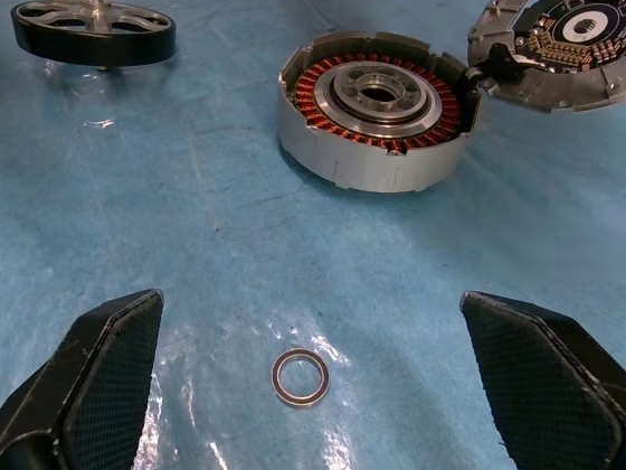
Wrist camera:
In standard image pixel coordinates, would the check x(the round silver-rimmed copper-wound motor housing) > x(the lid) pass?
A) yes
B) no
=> B
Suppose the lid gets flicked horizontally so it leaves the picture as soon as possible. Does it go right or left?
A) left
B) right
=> B
